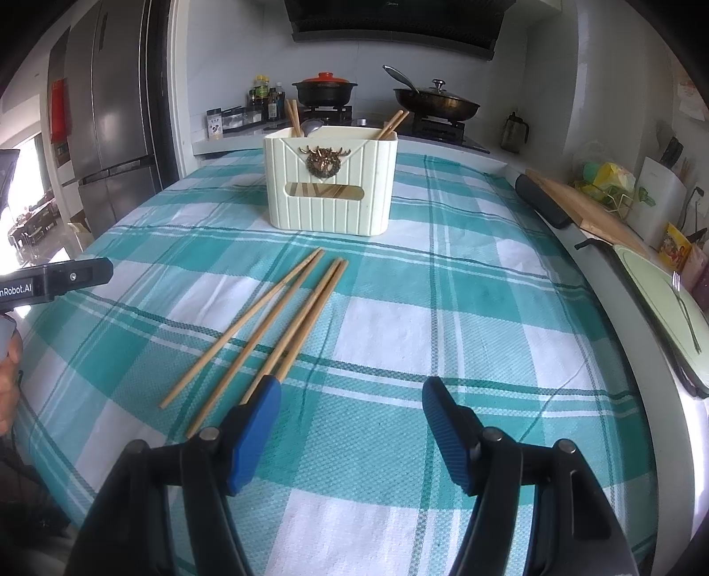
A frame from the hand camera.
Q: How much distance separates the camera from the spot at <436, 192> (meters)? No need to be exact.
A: 0.48 meters from the camera.
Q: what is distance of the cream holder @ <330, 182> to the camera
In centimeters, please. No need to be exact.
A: Around 29 centimeters.
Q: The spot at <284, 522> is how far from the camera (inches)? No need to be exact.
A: The depth is 5 inches.
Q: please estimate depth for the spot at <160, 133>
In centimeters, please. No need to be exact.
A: Somewhere near 62 centimeters.
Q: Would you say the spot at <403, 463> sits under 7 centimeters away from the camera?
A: No.
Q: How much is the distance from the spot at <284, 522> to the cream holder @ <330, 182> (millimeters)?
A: Close to 317 millimeters.
